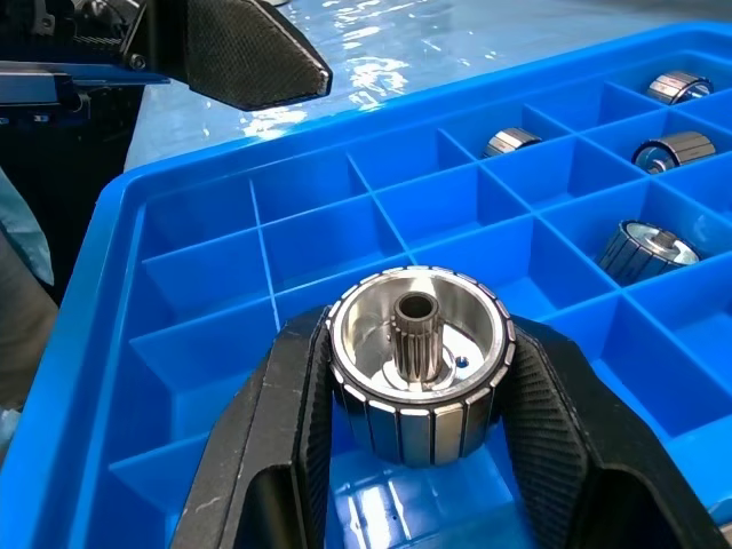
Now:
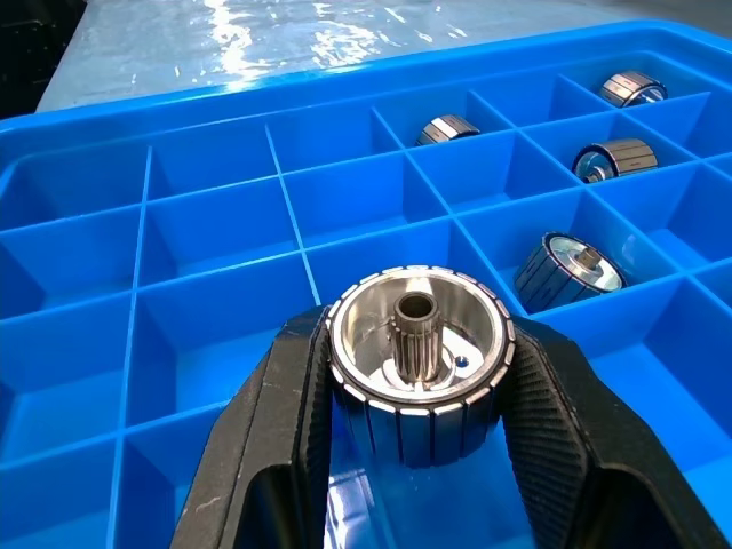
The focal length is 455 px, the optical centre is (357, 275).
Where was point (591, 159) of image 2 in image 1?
[650, 153]
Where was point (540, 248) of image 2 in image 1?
[619, 234]
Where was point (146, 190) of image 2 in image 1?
[258, 215]
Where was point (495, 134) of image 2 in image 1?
[557, 140]
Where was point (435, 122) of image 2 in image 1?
[499, 136]
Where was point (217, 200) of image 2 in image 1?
[321, 219]
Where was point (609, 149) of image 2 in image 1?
[667, 142]
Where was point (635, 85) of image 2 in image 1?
[681, 83]
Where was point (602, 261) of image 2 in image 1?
[676, 241]
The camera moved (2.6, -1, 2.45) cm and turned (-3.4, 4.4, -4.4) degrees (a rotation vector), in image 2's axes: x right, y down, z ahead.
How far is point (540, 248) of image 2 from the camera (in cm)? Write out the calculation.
Same point in image 1: (619, 234)
Lens distortion: small
Without the rotation = (619, 234) rotated by (3.4, -4.4, 4.4) degrees = (579, 227)
Disparity in x = 579 - 540 = 39 px
Pixels from centre = 579 - 357 = 222 px
Depth = (focal length * move right - pixels from centre * move ahead) / disparity = (455 * 2.6 - 222 * 2.45) / 39 = (1183 - 543.9) / 39 = 639.1 / 39 = 16.4 cm
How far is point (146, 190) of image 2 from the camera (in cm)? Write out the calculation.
Same point in image 1: (258, 215)
Lens distortion: small
Without the rotation = (258, 215) rotated by (3.4, -4.4, 4.4) degrees = (226, 177)
Disparity in x = 226 - 146 = 80 px
Pixels from centre = 226 - 357 = -131 px
Depth = (focal length * move right - pixels from centre * move ahead) / disparity = (455 * 2.6 - (-131) * 2.45) / 80 = (1183 - (-320.95)) / 80 = 1503.95 / 80 = 18.8 cm
